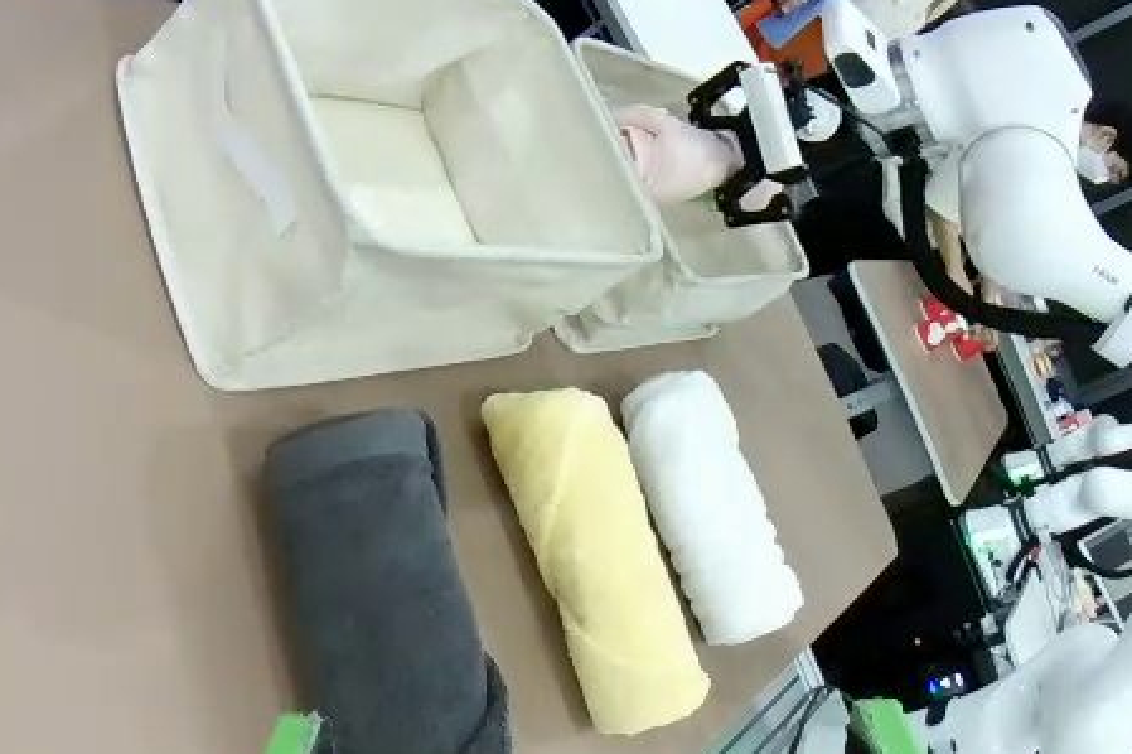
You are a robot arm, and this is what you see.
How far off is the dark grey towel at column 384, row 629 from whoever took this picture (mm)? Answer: 388 millimetres
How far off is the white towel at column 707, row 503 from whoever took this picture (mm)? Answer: 662 millimetres
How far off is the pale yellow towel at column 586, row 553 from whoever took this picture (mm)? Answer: 538 millimetres
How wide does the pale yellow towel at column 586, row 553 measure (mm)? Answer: 75 millimetres
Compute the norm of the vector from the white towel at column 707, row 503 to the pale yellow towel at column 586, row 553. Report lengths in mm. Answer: 155 millimetres
